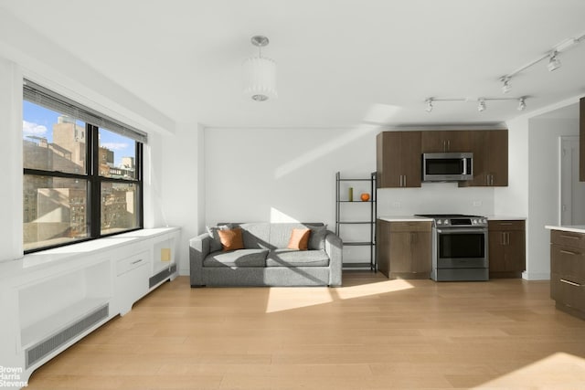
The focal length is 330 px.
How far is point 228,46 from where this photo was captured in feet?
8.35

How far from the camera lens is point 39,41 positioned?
7.79 feet

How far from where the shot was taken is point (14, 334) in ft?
6.90

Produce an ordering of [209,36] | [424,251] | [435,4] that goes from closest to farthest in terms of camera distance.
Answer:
[435,4], [209,36], [424,251]

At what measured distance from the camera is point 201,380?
7.29ft

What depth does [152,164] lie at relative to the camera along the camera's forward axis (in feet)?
16.5

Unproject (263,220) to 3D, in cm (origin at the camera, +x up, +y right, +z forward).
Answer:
(-42, -47, 545)

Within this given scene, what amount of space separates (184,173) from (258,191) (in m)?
1.19

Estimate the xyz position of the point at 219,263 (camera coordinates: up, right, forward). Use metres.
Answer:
(-0.91, -0.97, 4.41)

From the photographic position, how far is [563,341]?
279 cm

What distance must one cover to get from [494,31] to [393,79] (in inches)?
40.8

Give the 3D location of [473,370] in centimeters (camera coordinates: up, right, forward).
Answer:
(-123, 128, 233)

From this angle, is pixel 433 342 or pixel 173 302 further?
pixel 173 302

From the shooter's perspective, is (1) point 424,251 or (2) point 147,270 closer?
(2) point 147,270

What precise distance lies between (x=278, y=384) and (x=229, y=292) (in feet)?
7.09

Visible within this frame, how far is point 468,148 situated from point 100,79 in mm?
4951

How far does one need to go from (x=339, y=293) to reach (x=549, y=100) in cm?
350

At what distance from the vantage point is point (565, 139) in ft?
15.3

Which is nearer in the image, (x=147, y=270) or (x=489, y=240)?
(x=147, y=270)

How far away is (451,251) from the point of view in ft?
15.4

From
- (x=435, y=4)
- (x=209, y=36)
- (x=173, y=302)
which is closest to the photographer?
(x=435, y=4)

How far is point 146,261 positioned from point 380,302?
2820 mm

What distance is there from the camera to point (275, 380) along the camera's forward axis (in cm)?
222
